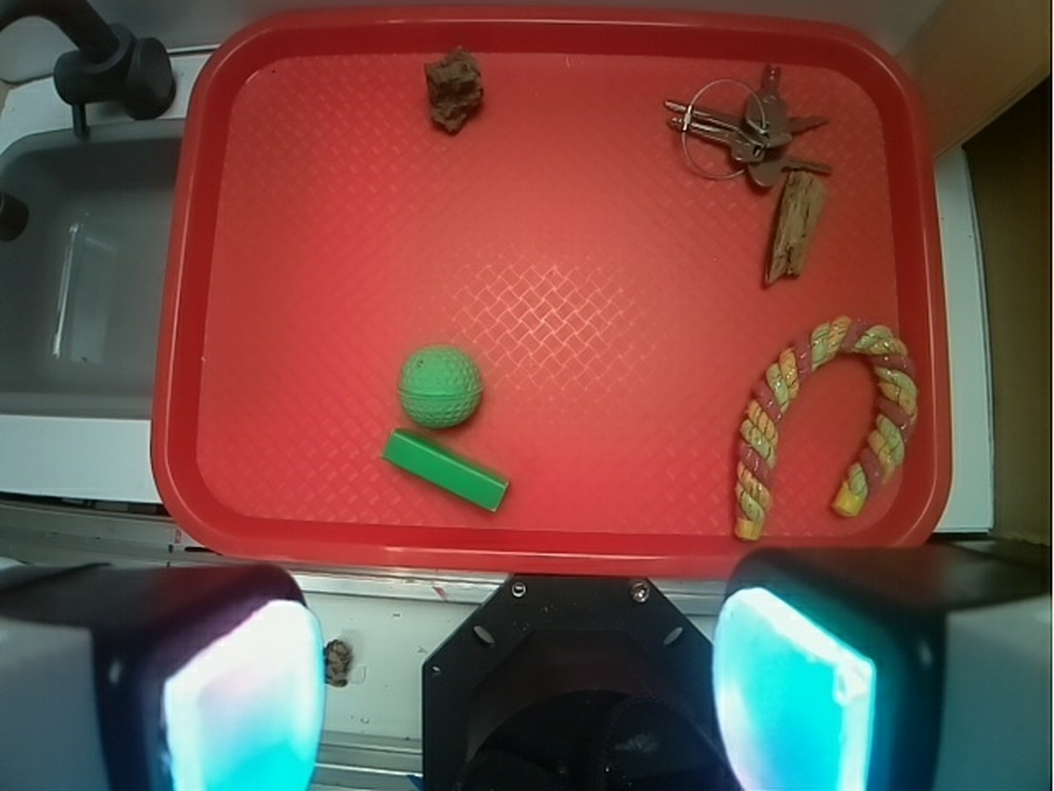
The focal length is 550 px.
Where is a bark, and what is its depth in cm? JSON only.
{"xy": [796, 228], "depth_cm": 28.6}
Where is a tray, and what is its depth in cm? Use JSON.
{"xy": [545, 266], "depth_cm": 30.0}
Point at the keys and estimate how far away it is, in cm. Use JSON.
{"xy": [748, 132], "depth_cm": 29.7}
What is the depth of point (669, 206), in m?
0.301
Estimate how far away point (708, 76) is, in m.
0.307
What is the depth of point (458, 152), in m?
0.308
